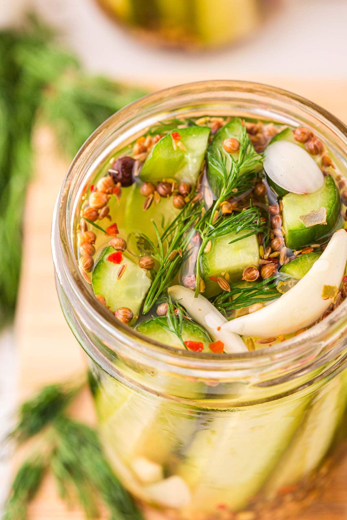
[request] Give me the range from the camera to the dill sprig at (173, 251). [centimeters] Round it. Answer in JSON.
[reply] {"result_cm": 25}
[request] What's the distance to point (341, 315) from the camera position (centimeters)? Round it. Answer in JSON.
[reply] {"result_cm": 23}
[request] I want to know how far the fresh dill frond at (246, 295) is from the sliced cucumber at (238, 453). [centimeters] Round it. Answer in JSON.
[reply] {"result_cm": 5}
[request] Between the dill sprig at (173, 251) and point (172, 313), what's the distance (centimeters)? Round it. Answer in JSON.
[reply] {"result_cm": 2}
